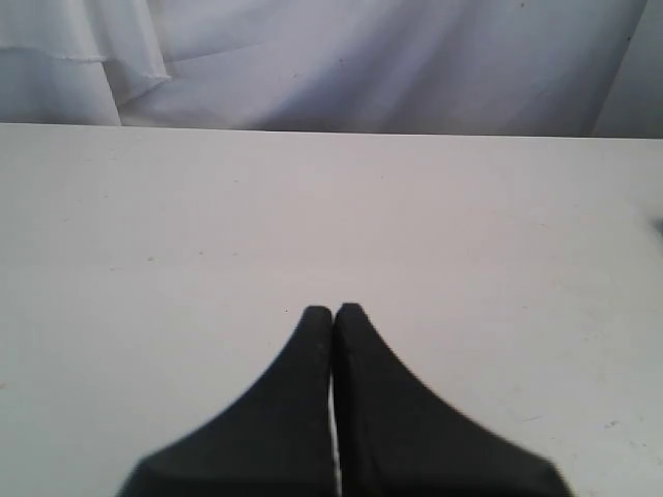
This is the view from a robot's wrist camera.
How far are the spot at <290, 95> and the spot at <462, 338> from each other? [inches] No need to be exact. I get 22 in.
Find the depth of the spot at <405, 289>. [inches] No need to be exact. 17 in from the camera.
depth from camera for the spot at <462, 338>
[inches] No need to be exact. The spot at <462, 338> sits about 15 in away.
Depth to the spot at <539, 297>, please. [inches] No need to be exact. That's 16 in.
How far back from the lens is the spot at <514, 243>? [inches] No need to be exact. Around 19 in.
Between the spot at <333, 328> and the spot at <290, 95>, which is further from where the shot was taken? Looks like the spot at <290, 95>.
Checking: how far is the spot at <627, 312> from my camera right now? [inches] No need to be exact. About 16 in from the camera.
